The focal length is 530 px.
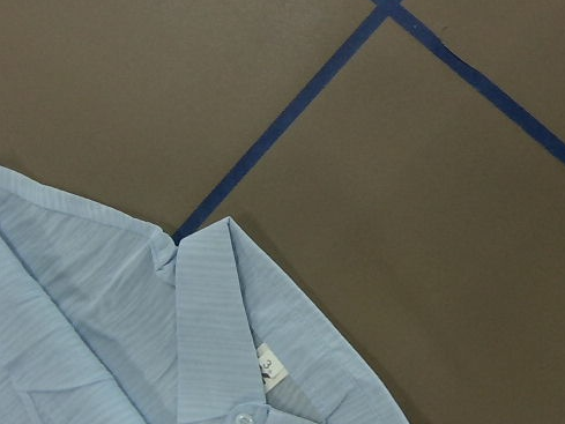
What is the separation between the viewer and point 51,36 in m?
0.394

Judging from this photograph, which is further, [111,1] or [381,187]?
[111,1]

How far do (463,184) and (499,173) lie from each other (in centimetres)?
2.2

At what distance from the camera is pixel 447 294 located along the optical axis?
1.060 ft

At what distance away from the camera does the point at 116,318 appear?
367 millimetres

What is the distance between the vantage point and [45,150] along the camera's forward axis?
0.390m

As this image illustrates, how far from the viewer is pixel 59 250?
38.0 centimetres

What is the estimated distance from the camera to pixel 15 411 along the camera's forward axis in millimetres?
376

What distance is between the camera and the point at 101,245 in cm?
37.1

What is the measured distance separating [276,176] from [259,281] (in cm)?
7.0

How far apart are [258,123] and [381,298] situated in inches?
5.49

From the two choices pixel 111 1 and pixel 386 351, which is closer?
pixel 386 351

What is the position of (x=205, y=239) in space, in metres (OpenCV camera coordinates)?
(-0.051, 0.018, 0.354)

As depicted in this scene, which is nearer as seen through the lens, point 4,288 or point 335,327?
point 335,327

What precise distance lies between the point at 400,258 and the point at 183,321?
14.8 cm

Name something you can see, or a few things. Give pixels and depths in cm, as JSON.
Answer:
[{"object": "neck tag", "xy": [268, 369], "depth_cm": 34.6}, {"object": "button", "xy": [244, 421], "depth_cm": 34.7}]

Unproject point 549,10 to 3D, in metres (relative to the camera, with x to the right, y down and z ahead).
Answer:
(0.163, -0.123, 0.316)

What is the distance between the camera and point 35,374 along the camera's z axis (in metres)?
0.371
